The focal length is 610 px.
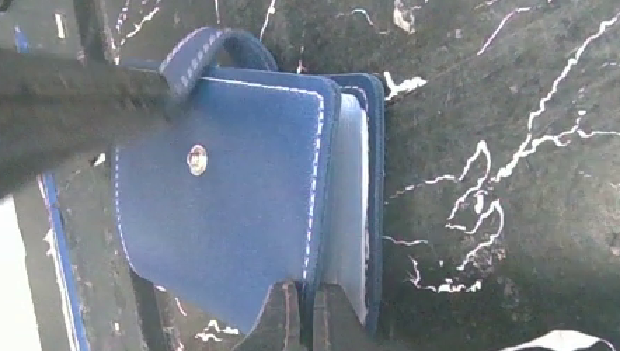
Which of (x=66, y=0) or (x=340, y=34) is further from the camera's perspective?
(x=66, y=0)

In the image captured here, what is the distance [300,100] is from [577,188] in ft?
0.196

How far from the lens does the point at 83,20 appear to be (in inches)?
11.02

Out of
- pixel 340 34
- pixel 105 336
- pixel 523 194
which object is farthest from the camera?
pixel 105 336

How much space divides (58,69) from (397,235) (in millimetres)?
88

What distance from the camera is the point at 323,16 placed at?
0.167m

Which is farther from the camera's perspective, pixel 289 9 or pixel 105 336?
pixel 105 336

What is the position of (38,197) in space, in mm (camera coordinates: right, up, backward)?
(-147, -12, -331)

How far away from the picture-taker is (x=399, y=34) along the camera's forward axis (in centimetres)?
14.8

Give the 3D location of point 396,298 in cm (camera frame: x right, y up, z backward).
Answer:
(2.2, -3.1, -15.3)

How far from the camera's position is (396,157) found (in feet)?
0.495

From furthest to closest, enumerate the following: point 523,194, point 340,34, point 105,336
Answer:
point 105,336 > point 340,34 > point 523,194

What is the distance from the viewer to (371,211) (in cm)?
14.9

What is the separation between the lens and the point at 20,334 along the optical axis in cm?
37.5

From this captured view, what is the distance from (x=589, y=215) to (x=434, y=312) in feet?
0.147

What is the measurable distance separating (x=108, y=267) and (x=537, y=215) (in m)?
0.215

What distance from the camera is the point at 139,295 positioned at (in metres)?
0.264

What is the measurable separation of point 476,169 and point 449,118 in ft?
0.044

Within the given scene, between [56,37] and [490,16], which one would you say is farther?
[56,37]

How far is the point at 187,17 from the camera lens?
21.6 centimetres

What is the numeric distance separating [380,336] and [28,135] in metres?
0.097

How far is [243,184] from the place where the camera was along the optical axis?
0.151 meters

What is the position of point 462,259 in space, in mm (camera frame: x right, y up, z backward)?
(35, -19, -138)
